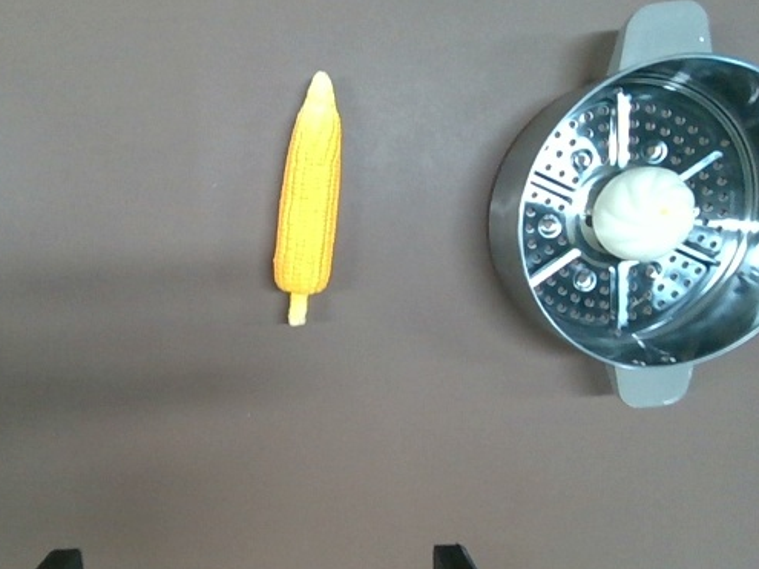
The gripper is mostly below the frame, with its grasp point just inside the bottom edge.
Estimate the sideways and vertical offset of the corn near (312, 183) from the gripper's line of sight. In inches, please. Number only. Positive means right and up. (0.9, 5.8)
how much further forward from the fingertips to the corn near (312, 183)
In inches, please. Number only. 13.1
